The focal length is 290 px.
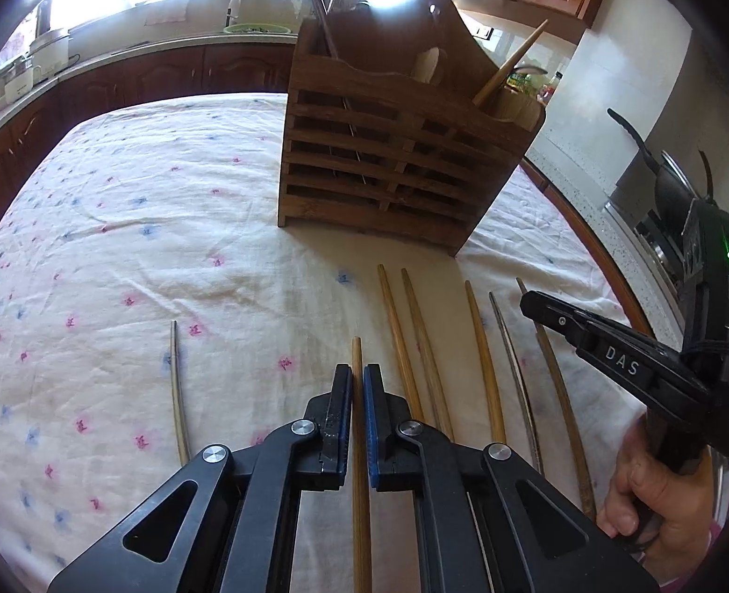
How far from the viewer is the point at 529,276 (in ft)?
0.795

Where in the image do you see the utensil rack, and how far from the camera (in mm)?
(396, 147), 149 mm

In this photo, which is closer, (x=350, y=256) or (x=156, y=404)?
(x=156, y=404)

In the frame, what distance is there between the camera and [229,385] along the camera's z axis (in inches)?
4.73

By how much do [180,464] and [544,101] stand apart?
117.2 centimetres

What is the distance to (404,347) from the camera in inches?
6.22

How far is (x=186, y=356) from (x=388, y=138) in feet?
0.515

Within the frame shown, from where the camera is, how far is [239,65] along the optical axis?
75.2 cm

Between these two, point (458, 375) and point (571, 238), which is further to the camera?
point (571, 238)

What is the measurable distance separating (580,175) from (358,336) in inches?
26.47

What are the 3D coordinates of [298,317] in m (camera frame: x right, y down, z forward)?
(-0.036, 0.011, 0.152)

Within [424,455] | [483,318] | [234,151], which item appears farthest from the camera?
[234,151]

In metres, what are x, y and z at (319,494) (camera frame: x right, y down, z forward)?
(-0.019, 0.086, 0.103)

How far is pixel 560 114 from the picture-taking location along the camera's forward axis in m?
0.589

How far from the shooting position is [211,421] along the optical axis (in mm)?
107

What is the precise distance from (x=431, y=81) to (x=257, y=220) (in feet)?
0.467

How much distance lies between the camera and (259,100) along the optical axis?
1.030 ft

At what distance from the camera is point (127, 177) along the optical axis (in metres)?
0.177
